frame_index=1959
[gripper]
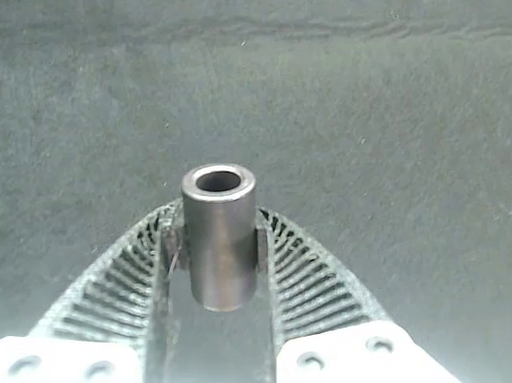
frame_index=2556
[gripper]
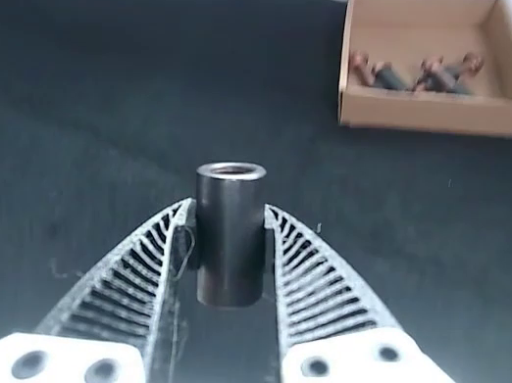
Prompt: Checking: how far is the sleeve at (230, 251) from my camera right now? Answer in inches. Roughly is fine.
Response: 5 inches

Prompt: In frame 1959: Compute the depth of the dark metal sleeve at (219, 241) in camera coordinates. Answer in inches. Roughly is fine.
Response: 4 inches

